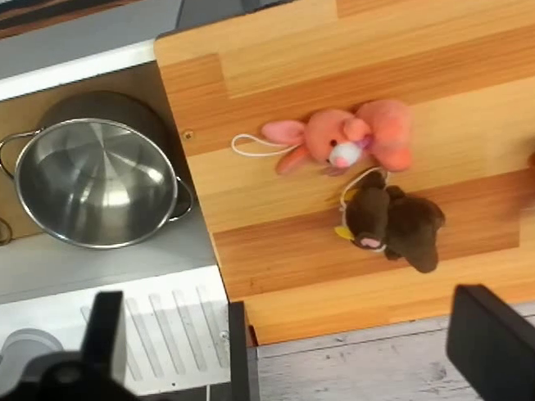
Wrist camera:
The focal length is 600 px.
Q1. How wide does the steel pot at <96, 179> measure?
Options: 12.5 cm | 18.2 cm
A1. 12.5 cm

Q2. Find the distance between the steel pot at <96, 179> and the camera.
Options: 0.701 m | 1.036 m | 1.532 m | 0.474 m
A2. 0.474 m

